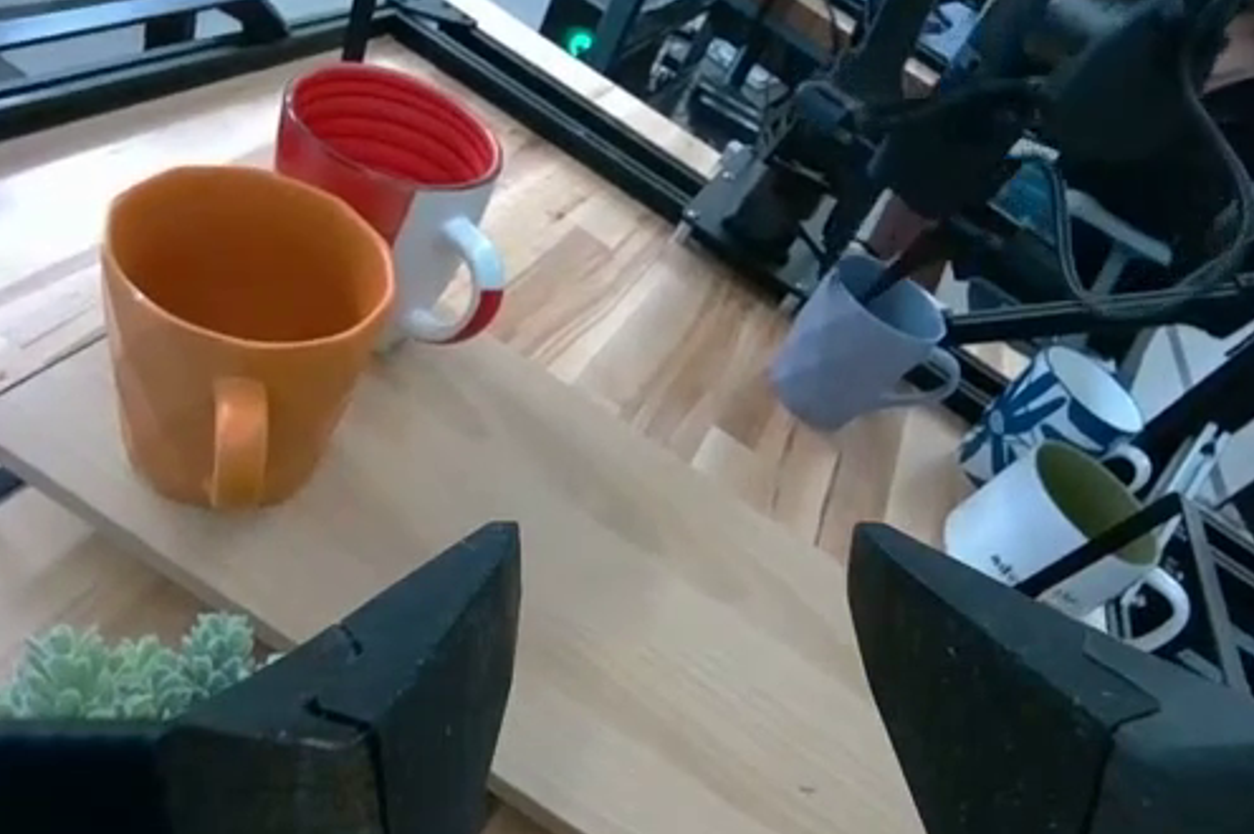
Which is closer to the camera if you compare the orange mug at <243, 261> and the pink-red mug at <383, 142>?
the orange mug
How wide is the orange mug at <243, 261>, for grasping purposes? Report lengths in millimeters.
around 78 millimeters
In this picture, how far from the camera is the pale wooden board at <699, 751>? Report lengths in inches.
around 12.6 inches
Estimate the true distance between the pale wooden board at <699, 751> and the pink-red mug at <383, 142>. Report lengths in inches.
around 11.5 inches
